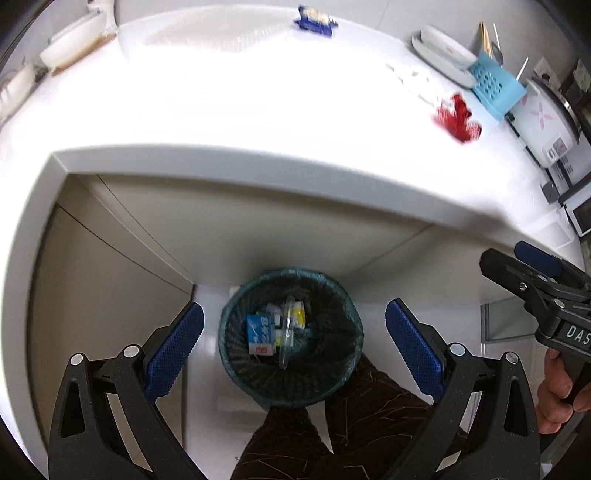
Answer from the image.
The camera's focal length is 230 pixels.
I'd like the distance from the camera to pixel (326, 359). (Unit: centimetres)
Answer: About 47.3 centimeters
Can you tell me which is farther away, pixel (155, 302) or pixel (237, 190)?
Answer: Pixel (155, 302)
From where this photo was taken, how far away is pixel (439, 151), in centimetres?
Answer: About 17.7 centimeters
